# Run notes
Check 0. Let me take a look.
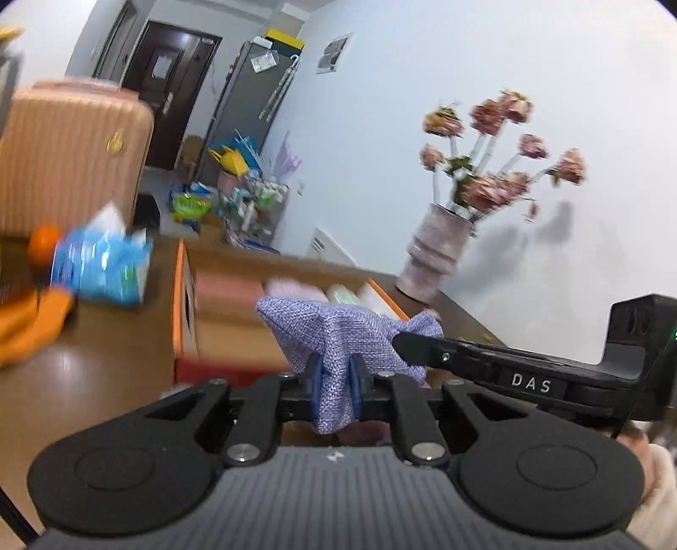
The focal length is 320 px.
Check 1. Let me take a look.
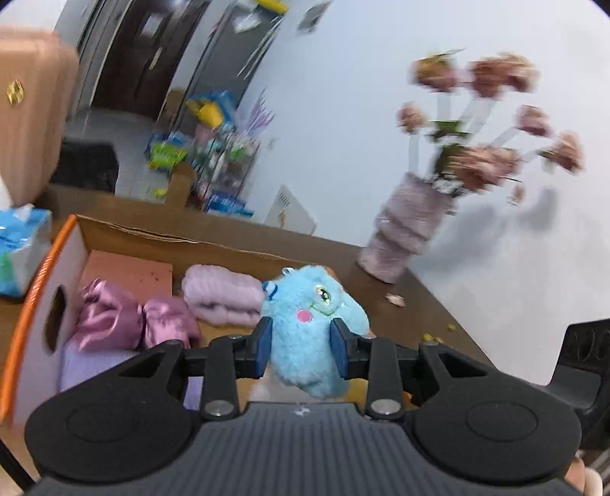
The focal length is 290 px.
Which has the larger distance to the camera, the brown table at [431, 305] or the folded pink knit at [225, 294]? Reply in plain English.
Ranking the brown table at [431, 305] and the folded pink knit at [225, 294] by depth, the farther comes out as the brown table.
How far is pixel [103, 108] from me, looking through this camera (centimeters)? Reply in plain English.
The scene depth at pixel [103, 108] is 306.8 centimetres.
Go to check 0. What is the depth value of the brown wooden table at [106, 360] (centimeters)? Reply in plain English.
The distance between the camera and the brown wooden table at [106, 360] comes out to 25.2 centimetres.
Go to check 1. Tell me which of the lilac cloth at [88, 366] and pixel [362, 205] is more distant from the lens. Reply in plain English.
Comparing how far the lilac cloth at [88, 366] and pixel [362, 205] are from the camera, the farther is pixel [362, 205].
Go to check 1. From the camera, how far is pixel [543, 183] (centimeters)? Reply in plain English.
The estimated depth of pixel [543, 183] from the camera is 49.3 centimetres.
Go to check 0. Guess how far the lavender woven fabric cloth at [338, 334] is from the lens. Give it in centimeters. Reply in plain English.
The lavender woven fabric cloth at [338, 334] appears at a camera distance of 15.7 centimetres.
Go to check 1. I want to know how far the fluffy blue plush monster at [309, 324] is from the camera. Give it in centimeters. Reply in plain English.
The distance from the camera to the fluffy blue plush monster at [309, 324] is 14.7 centimetres.
